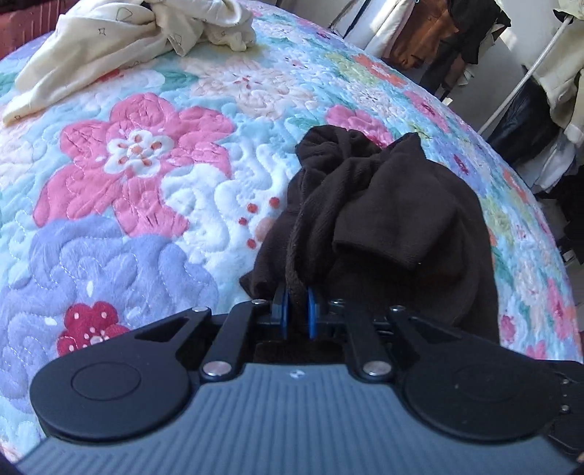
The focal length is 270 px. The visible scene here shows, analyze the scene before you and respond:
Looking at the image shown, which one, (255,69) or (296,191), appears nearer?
(296,191)

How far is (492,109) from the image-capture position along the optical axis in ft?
3.38

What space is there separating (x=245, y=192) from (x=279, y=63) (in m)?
0.30

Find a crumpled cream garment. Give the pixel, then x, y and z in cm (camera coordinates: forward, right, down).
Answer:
(139,40), at (22.2, -18.1, -21.5)

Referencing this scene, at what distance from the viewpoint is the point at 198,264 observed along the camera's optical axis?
0.16m

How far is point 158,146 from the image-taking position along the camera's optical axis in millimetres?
195

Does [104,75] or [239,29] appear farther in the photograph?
[239,29]

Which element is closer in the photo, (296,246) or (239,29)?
(296,246)

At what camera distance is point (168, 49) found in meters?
0.27

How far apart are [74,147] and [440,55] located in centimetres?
124.9

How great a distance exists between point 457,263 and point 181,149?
0.771ft

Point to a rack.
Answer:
[518, 87]

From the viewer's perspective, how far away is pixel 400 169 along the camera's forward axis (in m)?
0.21

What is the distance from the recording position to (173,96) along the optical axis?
23.1 centimetres

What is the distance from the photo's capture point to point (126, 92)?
21.0cm

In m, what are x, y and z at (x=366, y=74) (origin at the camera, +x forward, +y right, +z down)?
(0.557, 0.169, -0.357)

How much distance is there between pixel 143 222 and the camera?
0.526ft

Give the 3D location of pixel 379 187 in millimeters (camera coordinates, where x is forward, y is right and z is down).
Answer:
(191, 61, -28)

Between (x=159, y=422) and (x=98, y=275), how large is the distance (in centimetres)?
12.6

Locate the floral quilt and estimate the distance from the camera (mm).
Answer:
(139, 175), 176 mm
